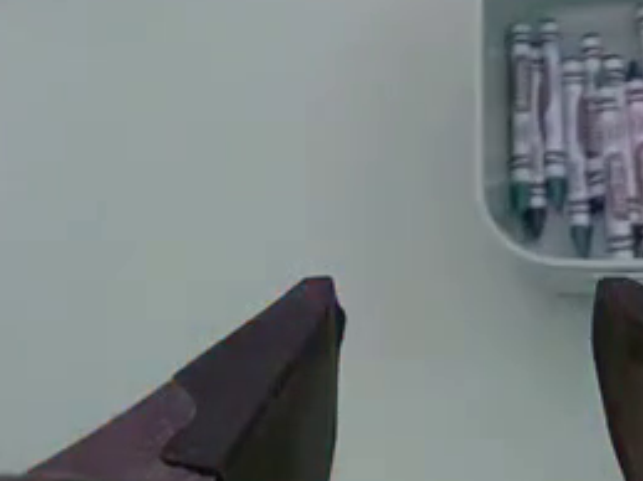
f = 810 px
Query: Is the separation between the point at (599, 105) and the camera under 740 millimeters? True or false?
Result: True.
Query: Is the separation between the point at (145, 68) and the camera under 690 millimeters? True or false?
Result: True.
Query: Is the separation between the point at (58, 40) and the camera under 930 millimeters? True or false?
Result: True.
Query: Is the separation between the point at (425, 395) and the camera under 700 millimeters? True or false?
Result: True.
